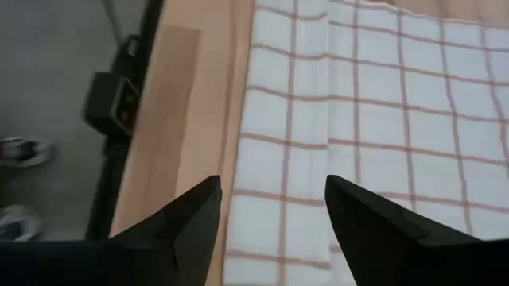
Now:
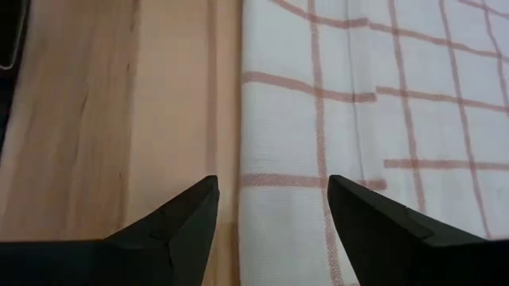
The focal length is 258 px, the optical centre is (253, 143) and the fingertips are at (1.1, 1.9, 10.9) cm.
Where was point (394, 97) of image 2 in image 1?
[348, 146]
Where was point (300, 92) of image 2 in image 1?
[274, 144]
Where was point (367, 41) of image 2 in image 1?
[327, 109]
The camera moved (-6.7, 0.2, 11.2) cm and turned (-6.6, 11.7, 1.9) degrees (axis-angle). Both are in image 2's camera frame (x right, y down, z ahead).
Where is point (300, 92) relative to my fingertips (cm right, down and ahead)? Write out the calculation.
Match in image 1: (274, 144)
Lens distortion: small
Corrected for the turn = (274, 144) rotated by (6.6, -11.7, -1.9) degrees = (221, 114)
Shift in x = 221 - 300 = -79 px
Pixels from centre = 221 - 253 = -32 px
Depth = (focal length · move right - pixels from centre · move ahead) / shift = (258 · (-6.7) - (-32) · 11.2) / (-79) = (-1728.6 - (-358.4)) / (-79) = -1370.2 / (-79) = 17.3 cm
Right of the camera = (x - centre x) · depth / focal length = (300 - 253) · 17.3 / 258 = 3.2 cm
Down from the camera = (y - centre y) · depth / focal length = (92 - 143) · 17.3 / 258 = -3.4 cm
From the fingertips = (right, down, depth) - fingertips = (3.2, -3.4, 17.3) - (1.1, 1.9, 10.9) = (2.1, -5.3, 6.4) cm
Between the fingers? no
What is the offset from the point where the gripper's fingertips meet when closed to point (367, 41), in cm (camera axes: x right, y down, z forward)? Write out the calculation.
Match in image 1: (327, 109)
Lens distortion: small
Corrected for the turn = (327, 109) rotated by (6.6, -11.7, -1.9) degrees = (272, 78)
Shift in x = 272 - 367 = -95 px
Pixels from centre = 272 - 253 = 19 px
Depth = (focal length · move right - pixels from centre · move ahead) / shift = (258 · (-6.7) - 19 · 11.2) / (-95) = (-1728.6 - 212.8) / (-95) = -1941.4 / (-95) = 20.4 cm
Right of the camera ≈ 9.1 cm
Down from the camera ≈ -8.2 cm
From the fingertips = (right, down, depth) - fingertips = (9.1, -8.2, 20.4) - (1.1, 1.9, 10.9) = (8.0, -10.1, 9.5) cm
Between the fingers? no
